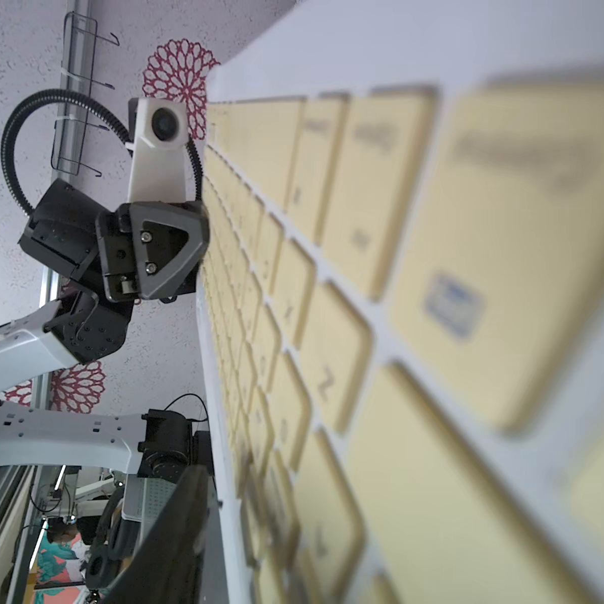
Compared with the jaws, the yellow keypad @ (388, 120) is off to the right.
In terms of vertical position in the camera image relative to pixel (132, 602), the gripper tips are further up.
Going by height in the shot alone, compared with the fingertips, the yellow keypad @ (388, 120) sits higher.
